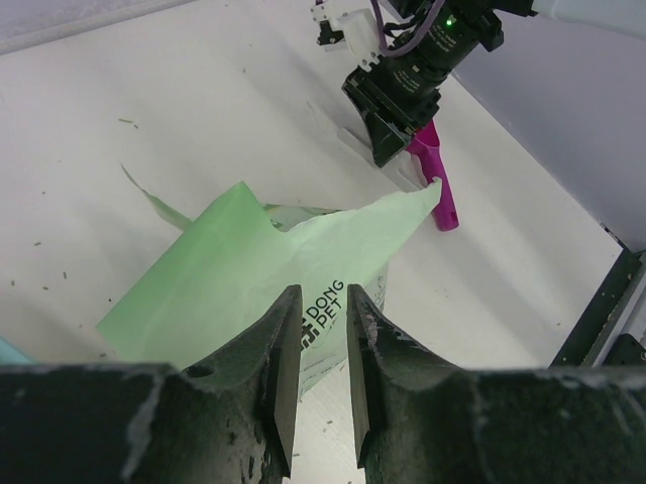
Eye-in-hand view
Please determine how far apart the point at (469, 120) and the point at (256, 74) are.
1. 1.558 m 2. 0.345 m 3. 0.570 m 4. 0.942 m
2
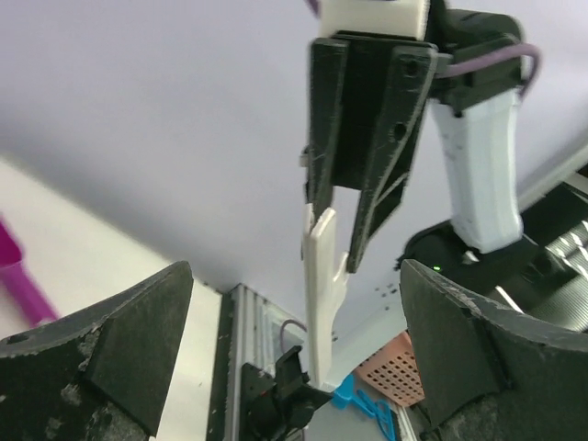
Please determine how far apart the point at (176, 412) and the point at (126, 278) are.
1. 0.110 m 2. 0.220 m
2
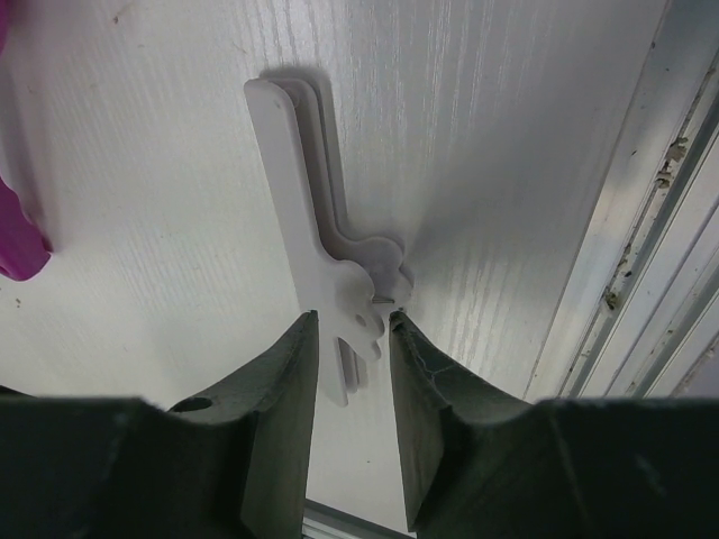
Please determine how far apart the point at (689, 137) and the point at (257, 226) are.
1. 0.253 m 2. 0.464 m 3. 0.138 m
3
